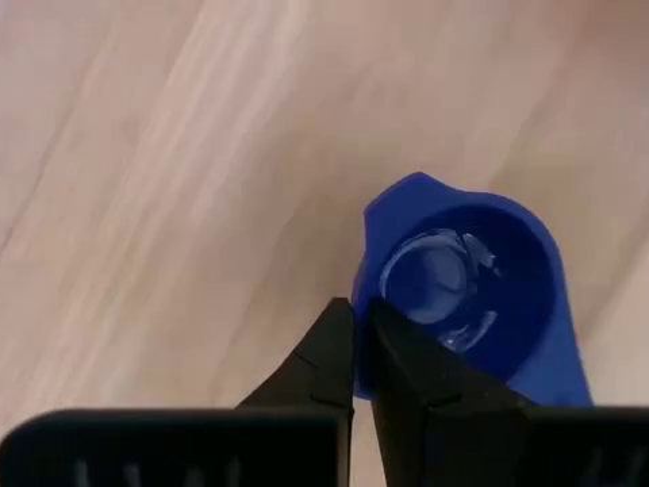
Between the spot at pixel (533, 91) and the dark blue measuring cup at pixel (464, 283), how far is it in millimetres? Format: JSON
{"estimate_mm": 56}
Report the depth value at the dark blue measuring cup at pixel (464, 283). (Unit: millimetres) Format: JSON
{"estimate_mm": 121}
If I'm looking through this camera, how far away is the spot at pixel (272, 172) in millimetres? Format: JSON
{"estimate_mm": 119}
